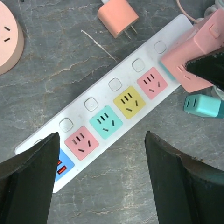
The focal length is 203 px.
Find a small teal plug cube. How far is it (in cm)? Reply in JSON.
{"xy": [204, 106], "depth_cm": 28.0}
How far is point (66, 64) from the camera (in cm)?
29.0
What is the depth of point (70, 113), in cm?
26.2
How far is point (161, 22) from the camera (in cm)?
31.2
